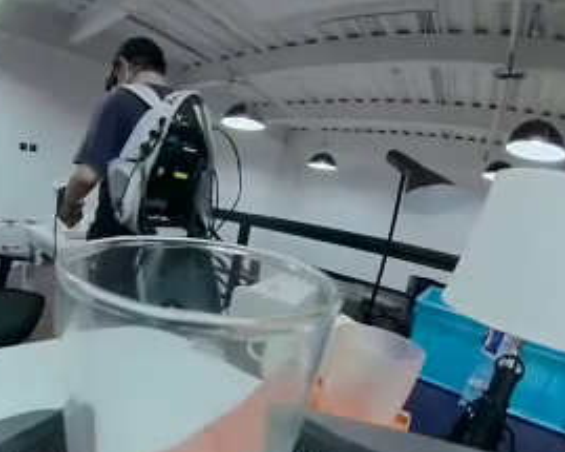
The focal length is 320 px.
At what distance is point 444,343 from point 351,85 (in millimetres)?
4616

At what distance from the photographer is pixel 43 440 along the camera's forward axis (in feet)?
0.172

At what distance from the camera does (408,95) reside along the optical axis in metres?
4.683

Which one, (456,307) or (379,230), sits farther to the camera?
(379,230)

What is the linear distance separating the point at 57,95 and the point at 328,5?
9.914 ft

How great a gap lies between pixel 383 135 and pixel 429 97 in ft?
3.112

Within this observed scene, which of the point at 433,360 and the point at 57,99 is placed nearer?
the point at 433,360

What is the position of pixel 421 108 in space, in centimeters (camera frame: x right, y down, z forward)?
(211.9, -173.4, 481.6)

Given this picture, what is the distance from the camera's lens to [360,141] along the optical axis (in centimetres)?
542.1

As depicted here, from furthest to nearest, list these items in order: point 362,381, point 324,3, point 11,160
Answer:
point 11,160 > point 324,3 > point 362,381

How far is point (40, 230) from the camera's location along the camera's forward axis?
1.259m

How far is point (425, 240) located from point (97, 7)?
5067 millimetres

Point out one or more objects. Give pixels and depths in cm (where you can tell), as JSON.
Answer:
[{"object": "glass", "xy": [173, 419]}, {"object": "pink cup", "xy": [368, 371], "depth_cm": 24.1}]

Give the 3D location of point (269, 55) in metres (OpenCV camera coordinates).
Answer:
(-0.064, -2.136, 3.887)

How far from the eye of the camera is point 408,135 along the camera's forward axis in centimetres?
521.4

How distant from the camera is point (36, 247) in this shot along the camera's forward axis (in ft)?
4.014

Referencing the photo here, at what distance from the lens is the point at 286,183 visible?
5.762 m

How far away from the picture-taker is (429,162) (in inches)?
200.42
